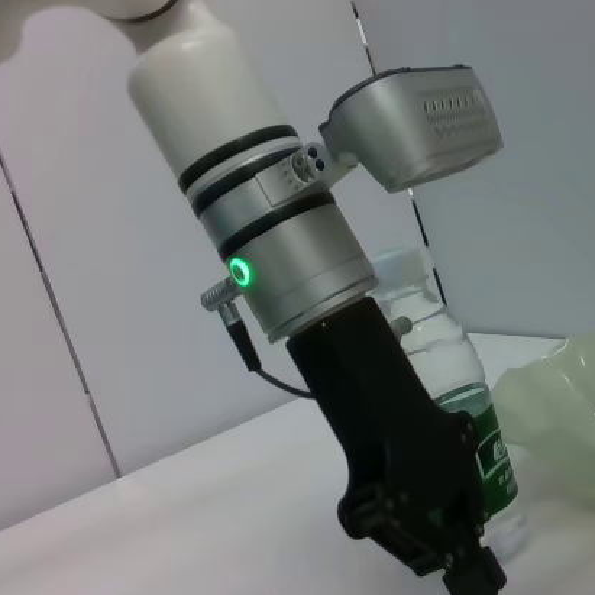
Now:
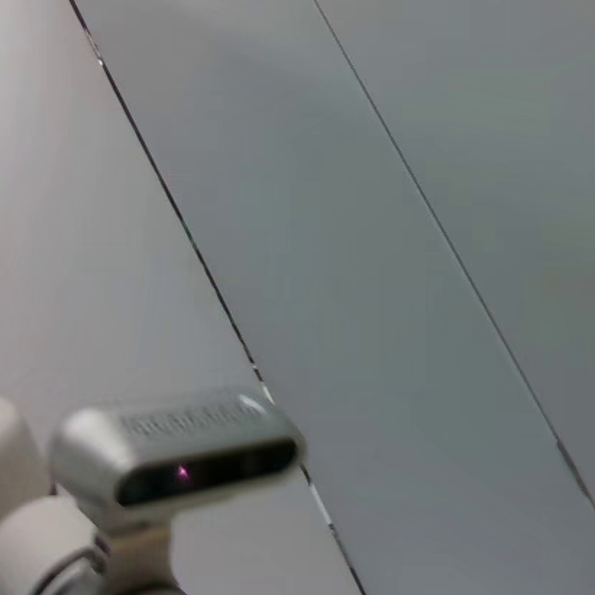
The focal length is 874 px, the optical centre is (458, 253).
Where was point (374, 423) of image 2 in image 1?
[454, 51]
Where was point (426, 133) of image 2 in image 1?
out of view
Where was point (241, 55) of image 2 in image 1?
out of view
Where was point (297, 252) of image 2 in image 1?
out of view
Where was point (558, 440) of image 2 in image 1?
out of view
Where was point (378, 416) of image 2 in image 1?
[460, 45]
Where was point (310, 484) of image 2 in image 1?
hidden
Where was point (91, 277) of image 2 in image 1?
out of view
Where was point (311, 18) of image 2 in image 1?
out of view
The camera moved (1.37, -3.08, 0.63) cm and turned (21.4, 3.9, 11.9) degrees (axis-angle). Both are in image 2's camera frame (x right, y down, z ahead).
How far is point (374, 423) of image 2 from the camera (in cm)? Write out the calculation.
Match in image 1: (454, 51)
Lens distortion: small
With the camera's turn undone = (454, 51) rotated by (-21.4, -3.9, -11.9) degrees = (387, 391)
Disparity in y = 391 − 423 = -32 px
Pixels from centre = 391 − 253 = 138 px
Depth = (focal length × move down − pixels from centre × move ahead) ÷ disparity = (874 × (-3.08) − 138 × 0.63) ÷ (-32) = (-2691.92 − 86.94) ÷ (-32) = -2778.86 ÷ (-32) = 86.8 cm
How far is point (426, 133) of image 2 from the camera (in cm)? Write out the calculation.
Match in image 1: out of view, so can't triangulate
Estimated depth ≈ 71.1 cm
